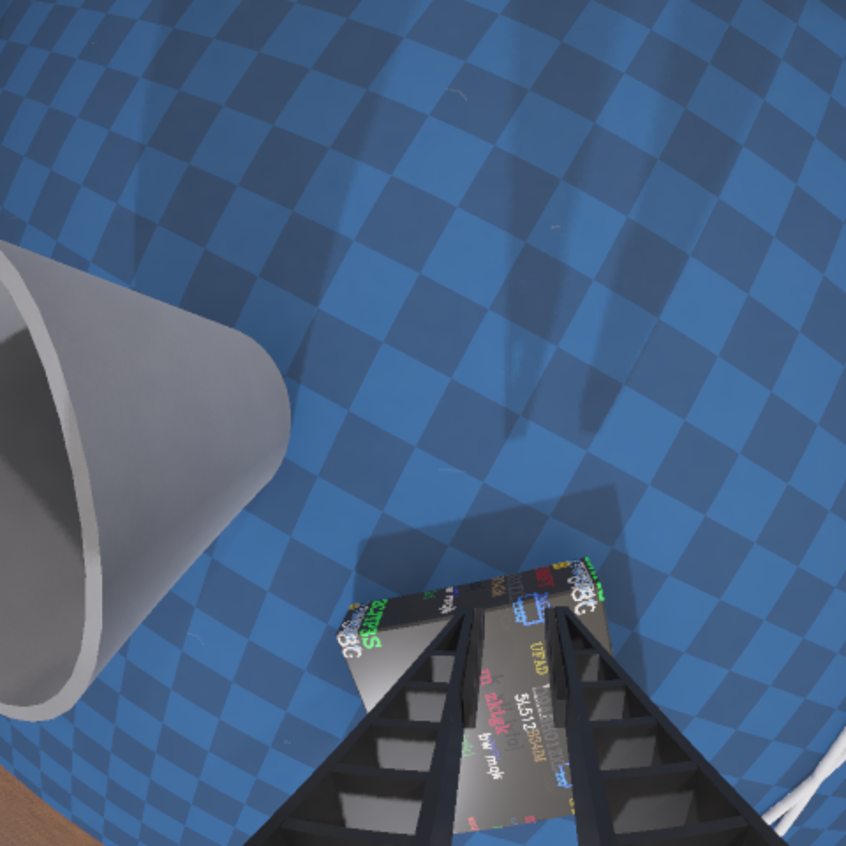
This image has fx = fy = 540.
**Question:** Can you confirm the jaws are lined up with the box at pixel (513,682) to within 2cm?
**Answer:** no

**Question:** What's the distance from my viewpoint to the cup?
**Answer:** 6.3cm

**Question:** What horizontal-and-vertical displacement aligns the gripper with the cup?
**Answer:** left by 5.4cm and up by 5.3cm

**Question:** Left/right offset of the spot at pixel (534,711) with respect to the end effector?
**Answer:** right by 0.7cm

**Question:** How far forward along the tool axis does the box sit relative to the gripper's fingertips?
**Answer:** 1.7cm

**Question:** Tell me how far the end effector's fingertips are from the spot at pixel (129,665).
**Answer:** 16.9cm

